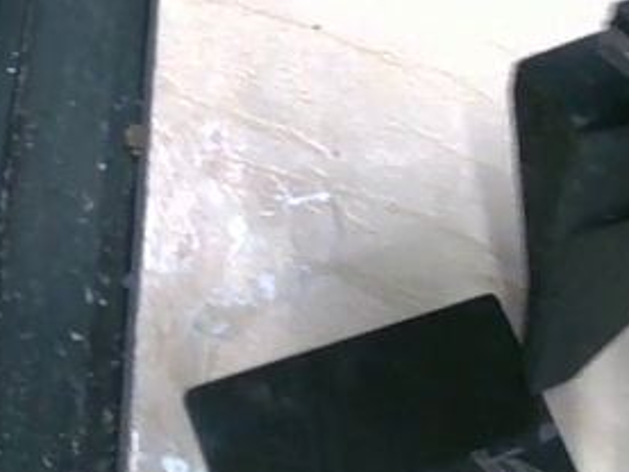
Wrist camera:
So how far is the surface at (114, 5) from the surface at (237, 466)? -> 12.8 cm
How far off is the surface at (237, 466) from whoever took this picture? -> 21.4 cm
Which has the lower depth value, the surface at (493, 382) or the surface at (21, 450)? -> The surface at (21, 450)
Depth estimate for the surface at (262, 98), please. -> 25.4 cm
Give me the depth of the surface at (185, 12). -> 25.6 cm
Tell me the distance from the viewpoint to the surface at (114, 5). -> 26.3 cm
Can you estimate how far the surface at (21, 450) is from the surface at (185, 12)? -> 11.9 cm
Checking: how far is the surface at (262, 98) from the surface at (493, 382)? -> 9.1 cm
